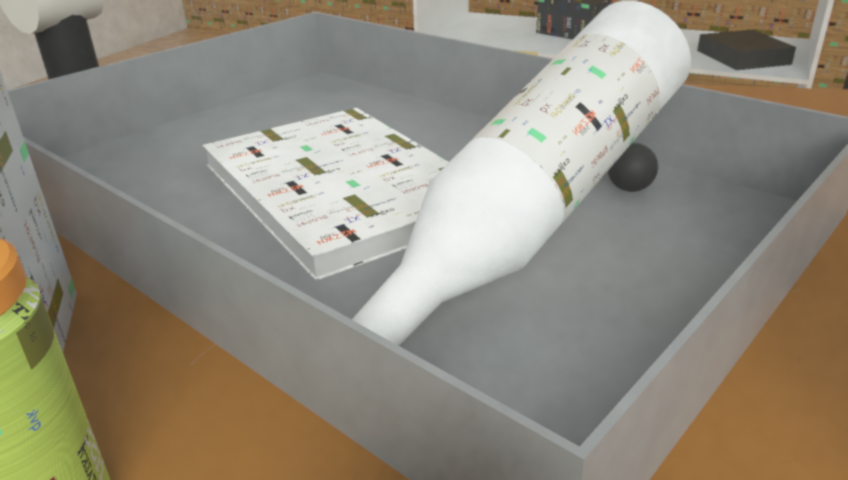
The distance between the lens and the ball located at (634, 168) is 548 mm.
Between the bottle located at (533, 163) and the book located at (329, 186), the lens is nearest to the bottle.
Out of the surface at (397, 278) and the surface at (471, 26), closest to the camera is the surface at (397, 278).
Between the bottle located at (533, 163) and the book located at (329, 186), the distance is 205 mm.
